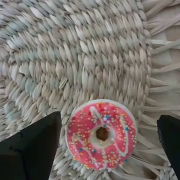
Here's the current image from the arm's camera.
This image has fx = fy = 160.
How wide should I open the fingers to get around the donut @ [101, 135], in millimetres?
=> Around 45 millimetres.
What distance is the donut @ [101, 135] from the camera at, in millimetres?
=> Around 109 millimetres.
